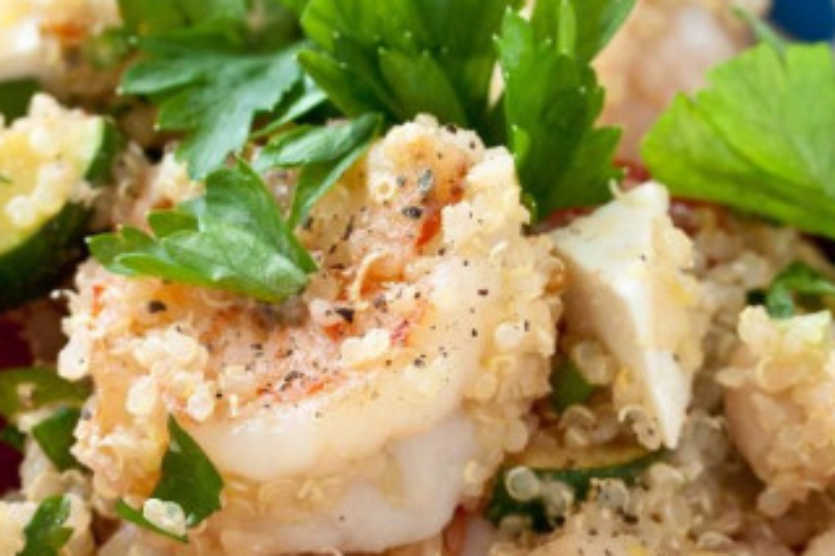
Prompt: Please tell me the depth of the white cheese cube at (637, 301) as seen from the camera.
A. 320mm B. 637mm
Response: A

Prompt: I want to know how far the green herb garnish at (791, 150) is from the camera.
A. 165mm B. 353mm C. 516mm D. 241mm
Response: B

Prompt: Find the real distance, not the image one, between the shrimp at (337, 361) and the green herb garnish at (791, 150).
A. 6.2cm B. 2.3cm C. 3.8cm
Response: A

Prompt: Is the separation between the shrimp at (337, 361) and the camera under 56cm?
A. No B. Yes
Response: B

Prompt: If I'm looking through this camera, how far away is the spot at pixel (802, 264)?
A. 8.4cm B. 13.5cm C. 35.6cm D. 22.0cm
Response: C

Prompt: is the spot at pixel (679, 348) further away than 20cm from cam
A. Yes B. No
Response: A

